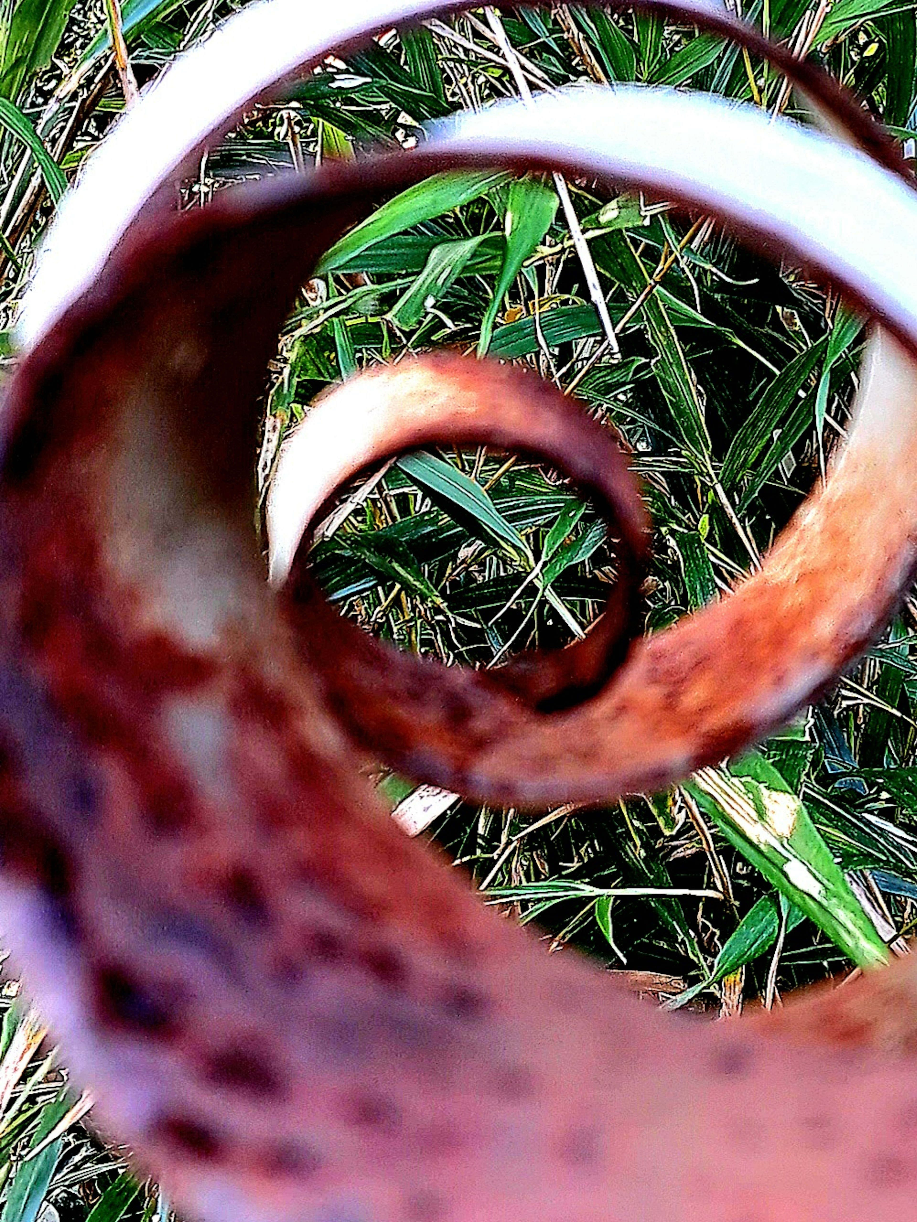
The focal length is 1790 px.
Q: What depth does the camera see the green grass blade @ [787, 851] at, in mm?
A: approx. 514 mm
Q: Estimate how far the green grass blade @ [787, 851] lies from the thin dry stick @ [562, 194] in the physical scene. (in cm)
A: approx. 24.0 cm
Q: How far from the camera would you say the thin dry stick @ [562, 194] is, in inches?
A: approx. 24.1 in
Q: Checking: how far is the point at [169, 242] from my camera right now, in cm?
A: approx. 26.3 cm
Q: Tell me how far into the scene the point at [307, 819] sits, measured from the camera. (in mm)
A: approx. 287 mm
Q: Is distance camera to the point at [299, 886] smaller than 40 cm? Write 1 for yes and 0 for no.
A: 1
